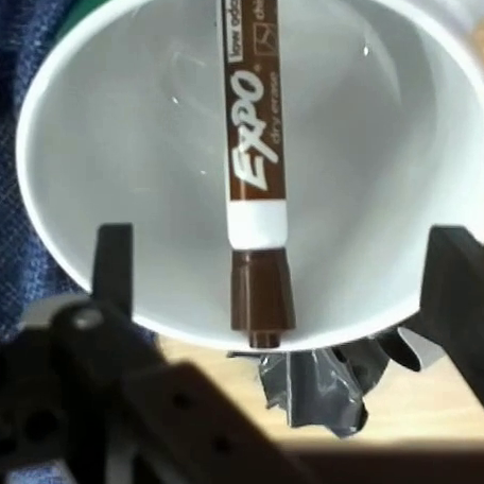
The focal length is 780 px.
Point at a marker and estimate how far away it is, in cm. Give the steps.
Pixel: (248, 0)
Edge pixels: (227, 166), (282, 163)
Apparent size = sqrt((282 - 227)^2 + (166 - 163)^2) = 55 px
True size ≈ 1.5 cm
Depth = focal length * true size / apparent size = 780 * 1.5 / 55 = 21.3 cm
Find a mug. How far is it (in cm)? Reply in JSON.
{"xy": [395, 108], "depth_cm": 24.4}
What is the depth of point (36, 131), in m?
0.190
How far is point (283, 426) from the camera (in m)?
0.392
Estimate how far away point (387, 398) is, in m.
0.370
